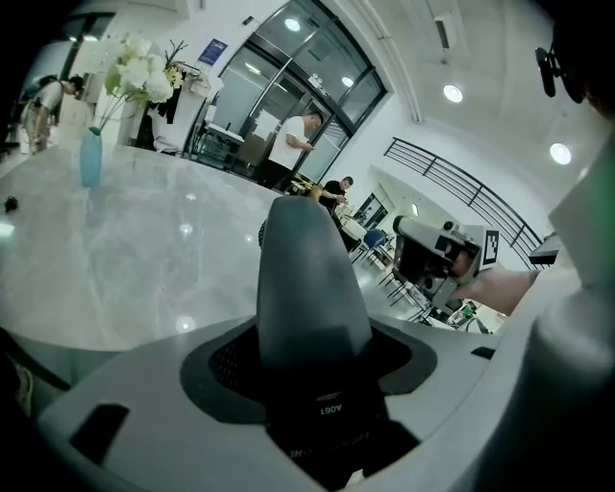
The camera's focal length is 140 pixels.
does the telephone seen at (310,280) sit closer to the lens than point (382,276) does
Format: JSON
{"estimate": true}
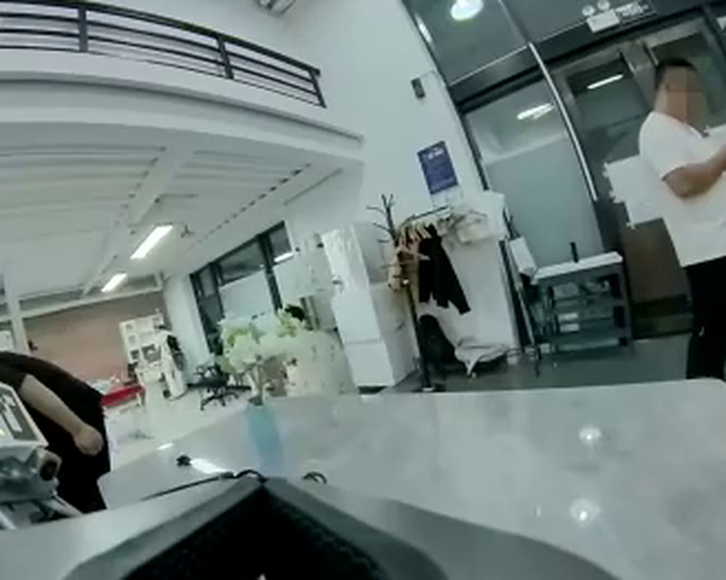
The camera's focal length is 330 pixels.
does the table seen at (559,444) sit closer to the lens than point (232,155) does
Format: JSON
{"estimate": true}
